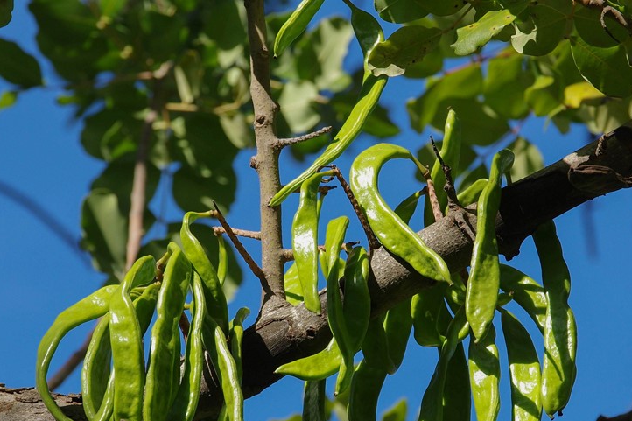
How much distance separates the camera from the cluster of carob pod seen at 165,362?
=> around 38 inches
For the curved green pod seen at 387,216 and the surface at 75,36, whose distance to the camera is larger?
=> the surface at 75,36
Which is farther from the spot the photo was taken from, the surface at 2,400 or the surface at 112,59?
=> the surface at 112,59
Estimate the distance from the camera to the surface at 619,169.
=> around 38 inches
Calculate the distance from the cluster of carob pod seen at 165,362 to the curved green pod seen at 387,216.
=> around 7 inches
